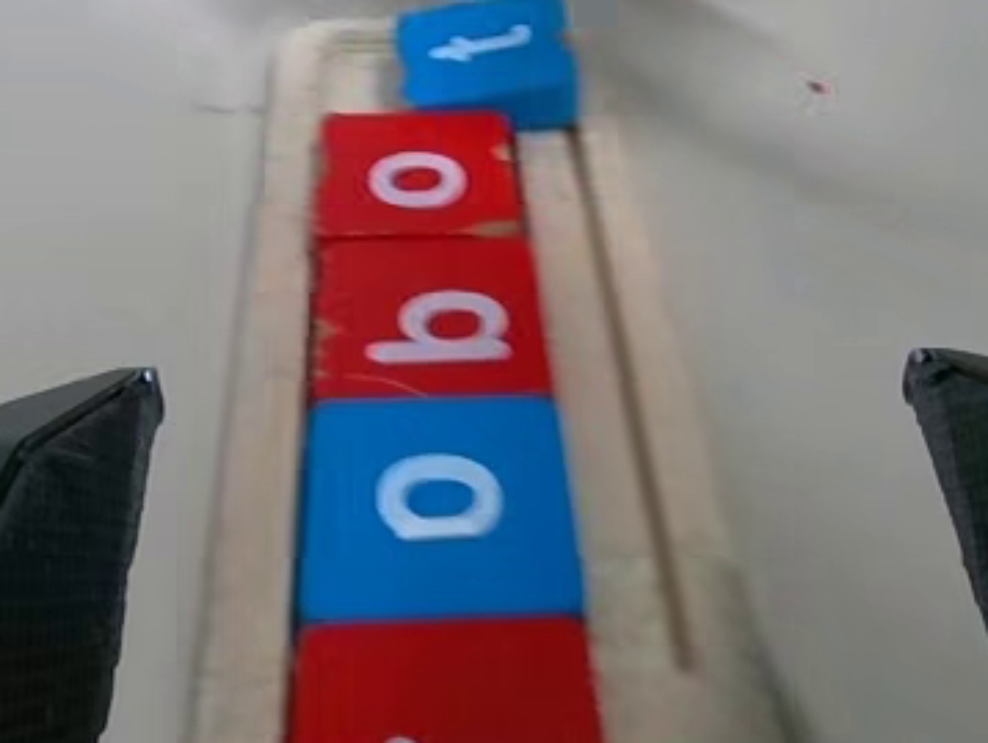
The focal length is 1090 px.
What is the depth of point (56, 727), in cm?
7.5
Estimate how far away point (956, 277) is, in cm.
17.2
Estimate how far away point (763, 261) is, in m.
0.175
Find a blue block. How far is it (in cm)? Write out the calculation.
Location: (437, 495)
Endpoints: (304, 513), (569, 504)
Span in pixels = √((569 − 304)² + (513 − 504)²) = 265 px
Real span ≈ 3.2 cm
Distance = focal length × real span ÷ span in pixels = 1090 × 3.2 ÷ 265 = 13.2 cm
